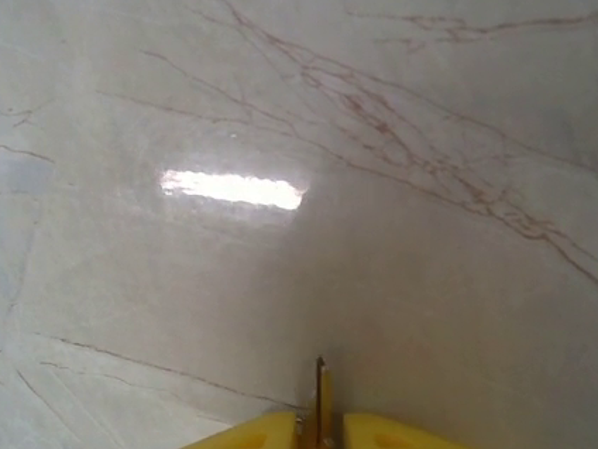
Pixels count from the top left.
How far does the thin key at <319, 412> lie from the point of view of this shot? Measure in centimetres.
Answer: Approximately 8.9 centimetres.
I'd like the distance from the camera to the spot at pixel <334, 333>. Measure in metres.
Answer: It's 0.083 metres away.
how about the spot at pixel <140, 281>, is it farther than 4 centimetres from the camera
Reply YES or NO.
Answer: YES.
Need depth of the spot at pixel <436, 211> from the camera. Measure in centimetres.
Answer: It's 6.9 centimetres away.
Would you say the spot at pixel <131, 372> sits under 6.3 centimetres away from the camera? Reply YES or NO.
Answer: NO.
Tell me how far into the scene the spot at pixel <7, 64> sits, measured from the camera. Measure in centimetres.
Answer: Looks like 8.1 centimetres.
